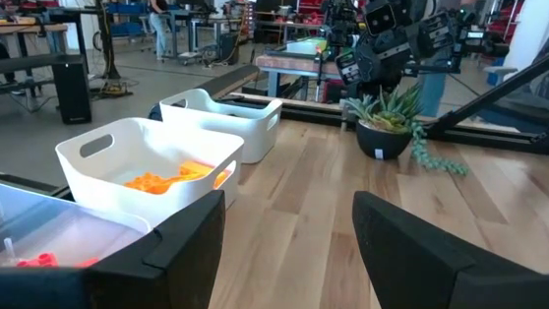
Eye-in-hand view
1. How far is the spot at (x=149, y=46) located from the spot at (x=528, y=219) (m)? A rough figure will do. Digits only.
6.1
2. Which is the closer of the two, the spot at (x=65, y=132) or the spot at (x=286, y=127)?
spot at (x=286, y=127)
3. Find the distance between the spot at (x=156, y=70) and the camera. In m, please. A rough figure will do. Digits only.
4.9
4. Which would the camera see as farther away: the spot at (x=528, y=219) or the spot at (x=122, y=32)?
spot at (x=122, y=32)
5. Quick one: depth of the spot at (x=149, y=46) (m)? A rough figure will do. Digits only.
5.6
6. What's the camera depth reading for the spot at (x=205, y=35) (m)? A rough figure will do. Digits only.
5.2
